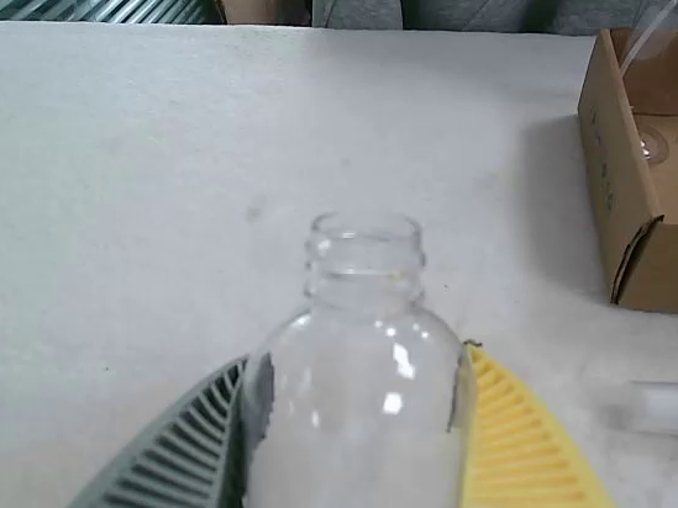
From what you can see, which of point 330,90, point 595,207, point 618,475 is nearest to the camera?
point 618,475

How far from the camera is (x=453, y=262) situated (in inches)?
10.99

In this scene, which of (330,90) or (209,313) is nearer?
(209,313)

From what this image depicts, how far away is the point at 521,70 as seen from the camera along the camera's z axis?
39.2 cm

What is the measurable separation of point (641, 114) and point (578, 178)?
0.172 feet

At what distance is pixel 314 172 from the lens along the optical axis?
0.339m

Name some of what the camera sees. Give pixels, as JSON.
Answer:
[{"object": "uncapped clear bottle", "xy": [363, 269]}]

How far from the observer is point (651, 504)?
19.5cm

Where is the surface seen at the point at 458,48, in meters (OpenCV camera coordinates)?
(0.091, -0.156, 0.422)

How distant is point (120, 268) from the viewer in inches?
11.80

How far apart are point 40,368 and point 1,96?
0.280 meters

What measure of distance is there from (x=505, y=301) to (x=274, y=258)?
11.8cm

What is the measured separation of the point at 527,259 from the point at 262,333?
134 millimetres

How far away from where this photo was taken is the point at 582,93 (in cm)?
34.4

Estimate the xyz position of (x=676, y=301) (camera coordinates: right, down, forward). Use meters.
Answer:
(0.144, 0.020, 0.240)

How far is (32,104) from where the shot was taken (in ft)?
1.392

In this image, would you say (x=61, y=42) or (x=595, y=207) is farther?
(x=61, y=42)

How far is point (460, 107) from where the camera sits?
0.369 meters
